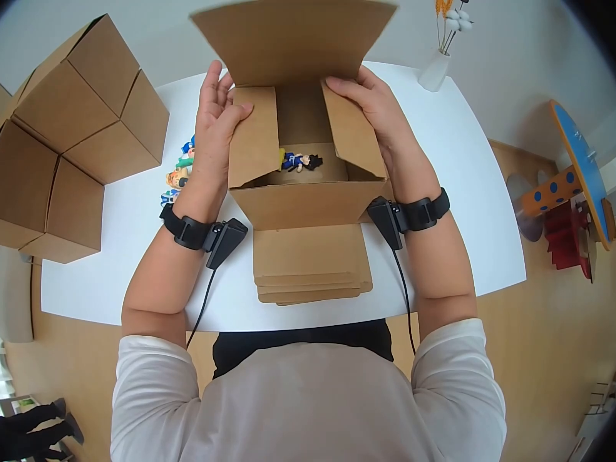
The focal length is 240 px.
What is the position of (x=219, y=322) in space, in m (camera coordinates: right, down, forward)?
(-0.131, 0.136, 0.317)

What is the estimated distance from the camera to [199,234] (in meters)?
0.260

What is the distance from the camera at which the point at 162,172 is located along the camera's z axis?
0.392 m

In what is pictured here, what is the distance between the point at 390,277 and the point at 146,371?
1.153ft

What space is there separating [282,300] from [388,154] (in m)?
0.240

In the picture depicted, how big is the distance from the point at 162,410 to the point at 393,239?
0.330m

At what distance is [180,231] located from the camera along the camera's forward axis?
24.8cm

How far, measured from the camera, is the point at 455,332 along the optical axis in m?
0.217

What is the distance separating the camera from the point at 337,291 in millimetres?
333

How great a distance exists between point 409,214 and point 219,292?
28.5cm

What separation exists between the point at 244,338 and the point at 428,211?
501mm

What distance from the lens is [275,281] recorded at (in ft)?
1.097

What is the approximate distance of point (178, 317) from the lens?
0.958ft

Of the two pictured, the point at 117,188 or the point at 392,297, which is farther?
the point at 117,188

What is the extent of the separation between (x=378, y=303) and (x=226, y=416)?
261mm

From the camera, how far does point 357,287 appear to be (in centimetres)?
33.8

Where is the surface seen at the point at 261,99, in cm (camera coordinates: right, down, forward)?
(-5.2, -15.6, 24.6)

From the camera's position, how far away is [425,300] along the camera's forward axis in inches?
11.99

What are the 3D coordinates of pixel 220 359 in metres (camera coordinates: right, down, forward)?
(-0.207, 0.308, 0.480)
